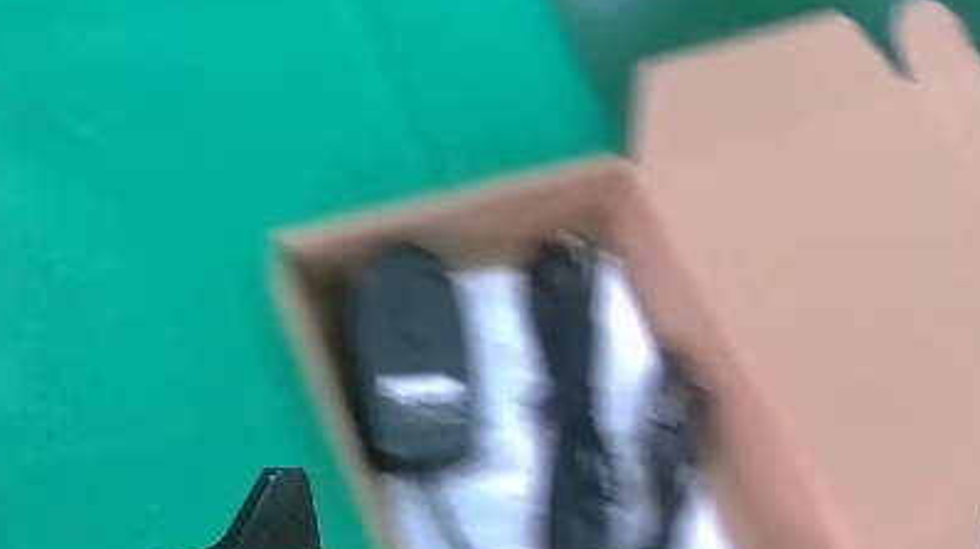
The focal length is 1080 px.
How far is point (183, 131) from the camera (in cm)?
54.3
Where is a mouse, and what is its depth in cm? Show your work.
Position in the image: (412, 355)
Opposite edges: (385, 246), (426, 471)
Size in the image = sqrt((426 - 385)**2 + (471 - 246)**2) = 229 px
Physical size ~ 10.6 cm
Distance from the camera = focal length * physical size / size in the image = 1080 * 10.6 / 229 = 50.0 cm
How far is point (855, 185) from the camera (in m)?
0.581
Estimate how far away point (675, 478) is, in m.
0.520
